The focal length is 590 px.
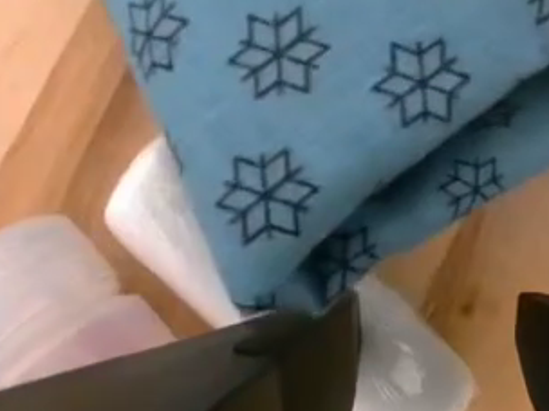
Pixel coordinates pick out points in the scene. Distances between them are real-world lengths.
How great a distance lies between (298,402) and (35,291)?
5.9 cm

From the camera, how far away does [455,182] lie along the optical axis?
8.2 cm

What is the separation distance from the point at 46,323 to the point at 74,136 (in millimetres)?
44

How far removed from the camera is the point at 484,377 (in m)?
0.120

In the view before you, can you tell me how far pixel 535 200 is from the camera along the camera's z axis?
120mm

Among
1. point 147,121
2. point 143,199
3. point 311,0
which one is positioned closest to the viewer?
point 311,0

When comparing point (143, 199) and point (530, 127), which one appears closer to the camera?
point (530, 127)

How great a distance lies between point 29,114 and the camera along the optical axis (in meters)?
0.134

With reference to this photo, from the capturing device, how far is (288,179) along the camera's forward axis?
7.5 centimetres

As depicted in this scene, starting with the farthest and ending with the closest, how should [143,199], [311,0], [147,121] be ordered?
[147,121]
[143,199]
[311,0]

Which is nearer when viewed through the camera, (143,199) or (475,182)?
(475,182)

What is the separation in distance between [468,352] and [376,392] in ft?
0.081

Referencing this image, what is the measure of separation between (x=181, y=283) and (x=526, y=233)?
72mm

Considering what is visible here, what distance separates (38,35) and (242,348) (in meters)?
0.097

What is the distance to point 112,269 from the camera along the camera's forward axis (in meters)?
0.130

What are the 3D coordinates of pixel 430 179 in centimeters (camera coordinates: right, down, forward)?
(2.3, -0.4, 8.3)

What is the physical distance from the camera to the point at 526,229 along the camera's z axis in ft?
0.393

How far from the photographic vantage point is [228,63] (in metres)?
0.075

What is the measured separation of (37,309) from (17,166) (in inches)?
1.58

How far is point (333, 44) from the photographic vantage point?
7.1 cm

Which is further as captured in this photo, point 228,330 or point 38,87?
point 38,87

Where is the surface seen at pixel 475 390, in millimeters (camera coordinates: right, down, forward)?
(43, 40, 121)

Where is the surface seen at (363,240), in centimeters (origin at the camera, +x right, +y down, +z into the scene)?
(1.3, 0.5, 8.6)
